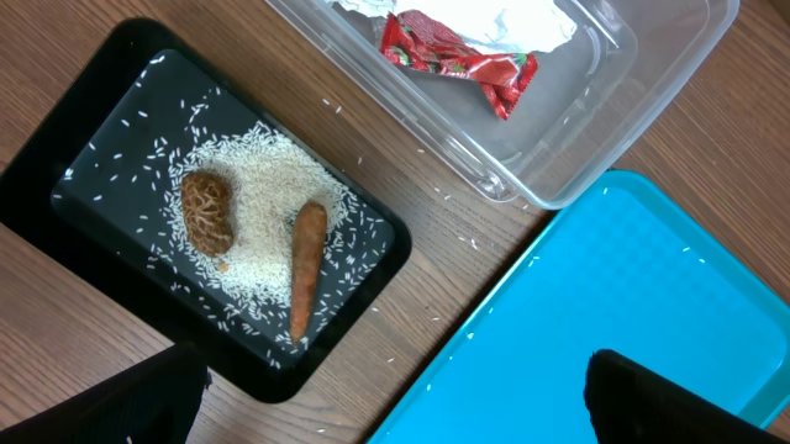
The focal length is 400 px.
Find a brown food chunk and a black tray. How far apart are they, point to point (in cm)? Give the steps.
Brown food chunk: pixel (204, 186), depth ≈ 30.9 cm
Black tray: pixel (80, 228), depth ≈ 32.8 cm
Gap across the image ≈ 11.7 cm
Depth gap = 32.8 - 30.9 = 1.9 cm
Total distance = √(gap across the image² + depth gap²) = √(11.7² + 1.9²) = 11.9 cm
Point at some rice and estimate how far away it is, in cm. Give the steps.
Position in the image: (275, 178)
Edges: (202, 275), (294, 144)
Size in the image = √((294 - 202)² + (275 - 144)²) = 160 px
Real size ≈ 13.7 cm
Depth = focal length · real size / size in the image = 400 · 13.7 / 160 = 34.2 cm
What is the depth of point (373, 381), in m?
0.369
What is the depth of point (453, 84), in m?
0.338
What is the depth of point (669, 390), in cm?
7.1
